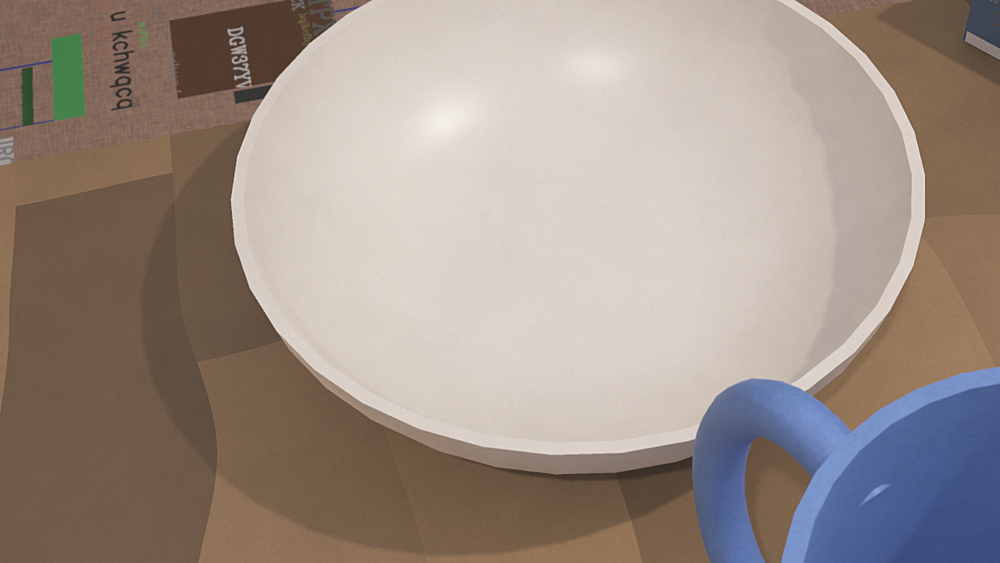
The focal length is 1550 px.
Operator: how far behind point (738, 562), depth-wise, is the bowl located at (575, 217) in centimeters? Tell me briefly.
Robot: Around 10.7 cm deeper.
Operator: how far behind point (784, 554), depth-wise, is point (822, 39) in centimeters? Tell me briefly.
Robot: Around 17.6 cm deeper.
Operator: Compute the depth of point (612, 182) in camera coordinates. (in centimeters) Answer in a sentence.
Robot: That's 41.5 cm.
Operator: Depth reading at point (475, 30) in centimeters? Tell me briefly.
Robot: About 42.3 cm.
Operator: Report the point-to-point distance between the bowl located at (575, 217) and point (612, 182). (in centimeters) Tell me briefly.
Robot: 1.6 cm or so.
